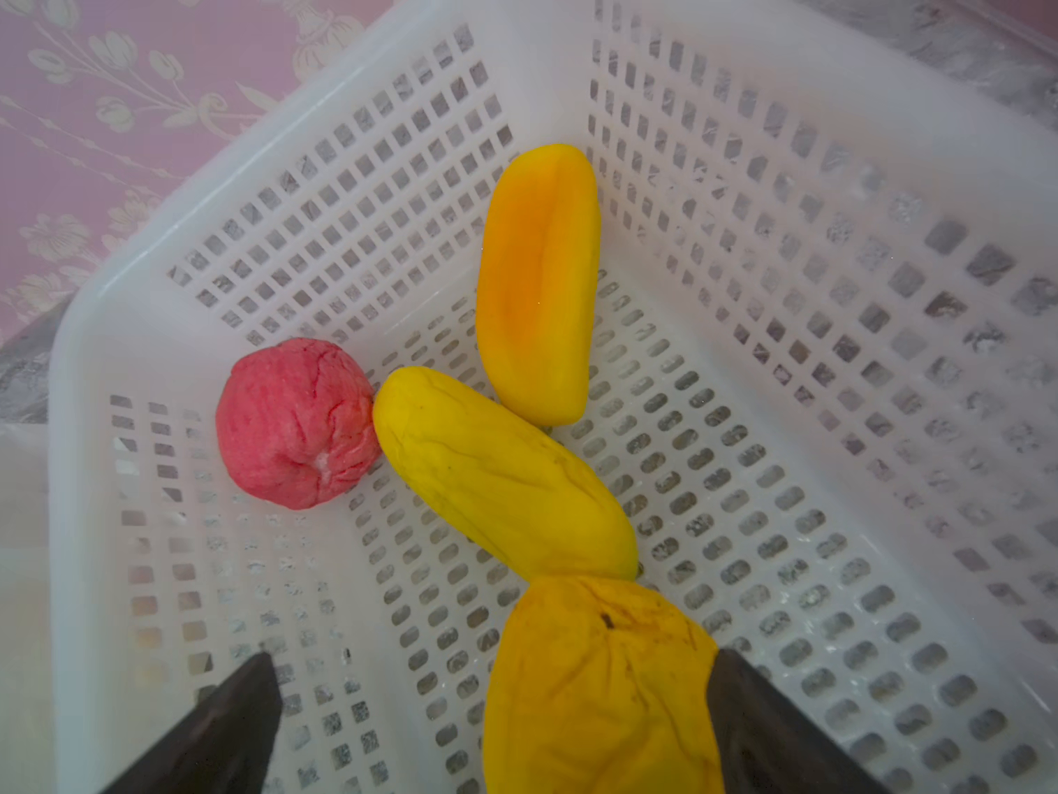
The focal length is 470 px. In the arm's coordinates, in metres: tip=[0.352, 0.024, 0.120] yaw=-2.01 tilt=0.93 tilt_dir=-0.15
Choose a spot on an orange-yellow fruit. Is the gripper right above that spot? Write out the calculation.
Orange-yellow fruit: at (598, 712)
Going straight down, the gripper lands at: (535, 664)
Error right in the image: about 0.016 m
Error up in the image: about -0.010 m
Image right, in the arm's axes = (cos(yaw), sin(yaw)) = (cos(-2.01), sin(-2.01)) = (-0.425, -0.905)
Image up, in the arm's axes = (-sin(yaw), cos(yaw)) = (0.905, -0.425)
Move = error right * image right + error up * image up = 0.016 * (-0.425, -0.905) + (-0.010) * (0.905, -0.425) = (-0.016, -0.010) m
Goal = tip + move = (0.352, 0.024) + (-0.016, -0.010) = (0.336, 0.014) m
Length of the move = sqrt((-0.016)^2 + (-0.010)^2) = 0.019 m
Lined up (within 0.02 m)? 0.019 < 0.02, so yes
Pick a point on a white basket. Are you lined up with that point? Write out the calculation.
White basket: at (832, 254)
Going straight down, the gripper lands at: (535, 664)
Error right in the image: about 0.093 m
Error up in the image: about 0.100 m
Image right, in the arm's axes = (cos(yaw), sin(yaw)) = (cos(-2.01), sin(-2.01)) = (-0.425, -0.905)
Image up, in the arm's axes = (-sin(yaw), cos(yaw)) = (0.905, -0.425)
Move = error right * image right + error up * image up = 0.093 * (-0.425, -0.905) + 0.100 * (0.905, -0.425) = (0.051, -0.127) m
Goal = tip + move = (0.352, 0.024) + (0.051, -0.127) = (0.403, -0.103) m
Length of the move = sqrt(0.051^2 + (-0.127)^2) = 0.137 m
Lined up (within 0.02 m)? 0.137 >= 0.02, so no
